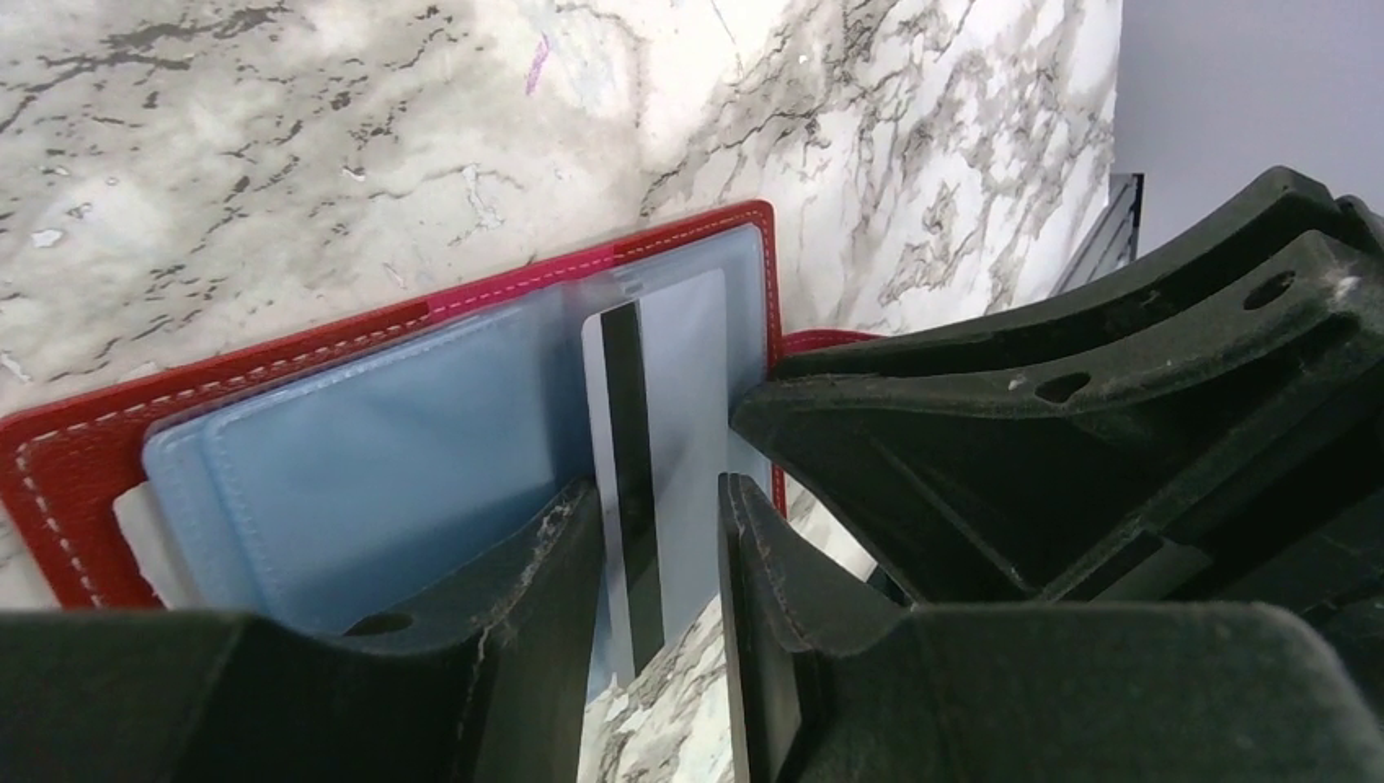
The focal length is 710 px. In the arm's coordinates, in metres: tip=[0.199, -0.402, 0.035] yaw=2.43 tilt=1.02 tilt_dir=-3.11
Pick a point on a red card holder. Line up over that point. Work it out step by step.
Red card holder: pixel (69, 441)
Where the gripper would land: (638, 480)
Gap right in the image: about -0.089 m
Gap up in the image: about 0.029 m
Image right, in the arm's axes = (cos(yaw), sin(yaw)) = (cos(2.43), sin(2.43)) = (-0.757, 0.653)
Image up, in the arm's axes = (-sin(yaw), cos(yaw)) = (-0.653, -0.757)
Move = gap right * image right + gap up * image up = -0.089 * (-0.757, 0.653) + 0.029 * (-0.653, -0.757) = (0.048, -0.080) m
Goal = tip + move = (0.199, -0.402) + (0.048, -0.080) = (0.247, -0.482) m
Distance to move = sqrt(0.048^2 + (-0.080)^2) = 0.093 m
Lined up before moving (within 0.02 m)? 0.093 >= 0.02, so no
